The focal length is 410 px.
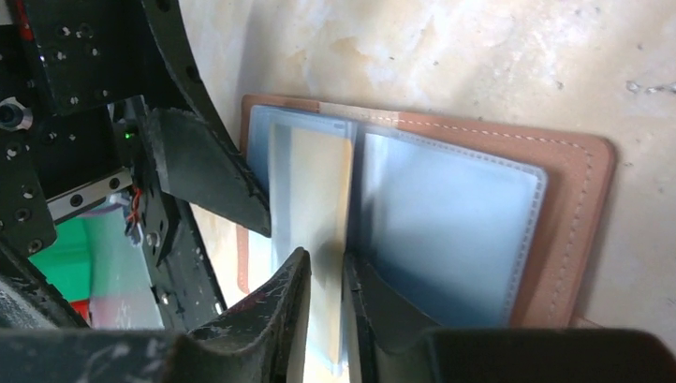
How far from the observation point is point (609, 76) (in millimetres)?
85

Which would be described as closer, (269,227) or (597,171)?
(597,171)

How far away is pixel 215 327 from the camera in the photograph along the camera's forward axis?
0.078 meters

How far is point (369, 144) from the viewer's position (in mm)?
142

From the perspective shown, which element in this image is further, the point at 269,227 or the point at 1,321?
the point at 269,227

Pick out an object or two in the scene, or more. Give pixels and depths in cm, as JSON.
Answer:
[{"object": "yellow credit card", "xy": [311, 181], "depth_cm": 15.8}, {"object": "card holder", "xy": [578, 194], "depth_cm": 9.1}]

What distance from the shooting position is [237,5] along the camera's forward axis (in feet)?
0.708

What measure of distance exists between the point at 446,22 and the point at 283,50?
3.51 inches

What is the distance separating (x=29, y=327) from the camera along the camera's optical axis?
11.4cm

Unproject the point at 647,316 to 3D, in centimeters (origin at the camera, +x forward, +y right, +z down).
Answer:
(8.2, 6.4, 2.6)

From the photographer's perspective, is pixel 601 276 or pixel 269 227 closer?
pixel 601 276

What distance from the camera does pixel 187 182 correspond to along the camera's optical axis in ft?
0.662

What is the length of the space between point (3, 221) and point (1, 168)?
2.1 cm

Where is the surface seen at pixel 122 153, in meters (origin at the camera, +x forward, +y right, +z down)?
(0.208, -0.111, -0.020)

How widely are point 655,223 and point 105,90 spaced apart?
0.656ft

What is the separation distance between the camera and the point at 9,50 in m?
0.157

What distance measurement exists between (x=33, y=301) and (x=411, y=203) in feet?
0.362

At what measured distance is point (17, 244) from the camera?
160mm
